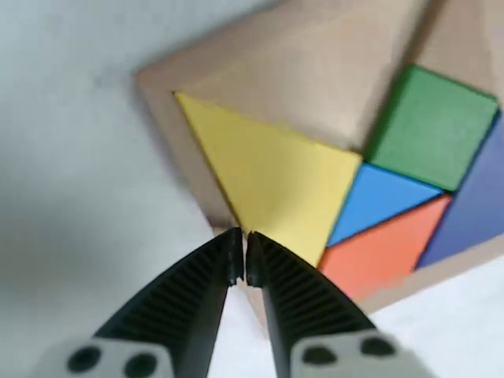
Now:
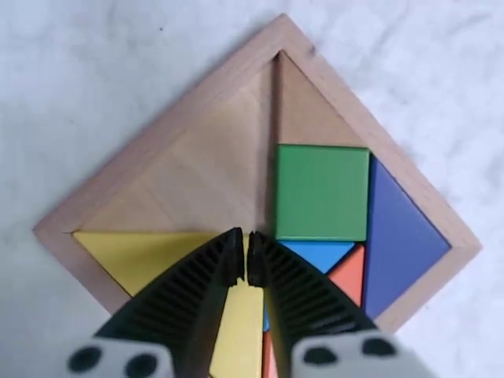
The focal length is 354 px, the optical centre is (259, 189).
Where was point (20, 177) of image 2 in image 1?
[130, 13]
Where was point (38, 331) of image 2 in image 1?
[111, 180]
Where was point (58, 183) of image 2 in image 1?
[169, 33]
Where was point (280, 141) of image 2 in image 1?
[417, 62]
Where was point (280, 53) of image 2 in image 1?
out of view
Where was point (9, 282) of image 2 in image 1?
[93, 123]
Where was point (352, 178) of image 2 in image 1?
[469, 125]
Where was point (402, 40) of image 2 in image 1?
out of view
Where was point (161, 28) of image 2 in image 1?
out of view
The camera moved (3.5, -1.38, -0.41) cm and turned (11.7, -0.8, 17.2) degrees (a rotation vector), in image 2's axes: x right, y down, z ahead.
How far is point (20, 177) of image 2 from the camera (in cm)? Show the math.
Same point in image 1: (130, 13)
Lens distortion: small
With the camera's turn undone = (130, 13) rotated by (-11.7, 0.8, -17.2) degrees = (111, 136)
Shift in x = 111 - 20 = 91 px
Pixels from centre = 111 - 259 = -148 px
Depth = (focal length * move right - pixels from centre * move ahead) / shift = (354 * 3.5 - (-148) * (-0.41)) / 91 = (1239 - 60.68) / 91 = 1178.32 / 91 = 12.9 cm
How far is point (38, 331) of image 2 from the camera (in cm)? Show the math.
Same point in image 1: (111, 180)
Lens distortion: small
With the camera's turn undone = (111, 180) rotated by (-11.7, 0.8, -17.2) degrees = (128, 297)
Shift in x = 128 - 38 = 90 px
Pixels from centre = 128 - 259 = -131 px
Depth = (focal length * move right - pixels from centre * move ahead) / shift = (354 * 3.5 - (-131) * (-0.41)) / 90 = (1239 - 53.71) / 90 = 1185.29 / 90 = 13.2 cm
